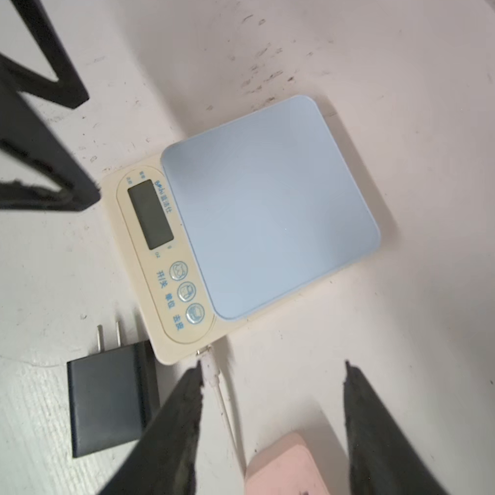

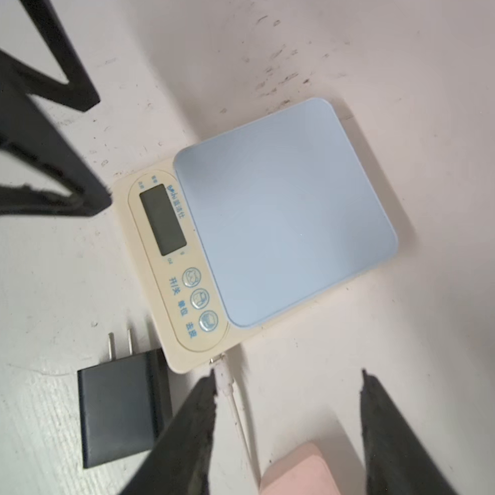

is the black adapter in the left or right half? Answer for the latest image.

Left

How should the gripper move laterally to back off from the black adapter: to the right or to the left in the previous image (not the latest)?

Right

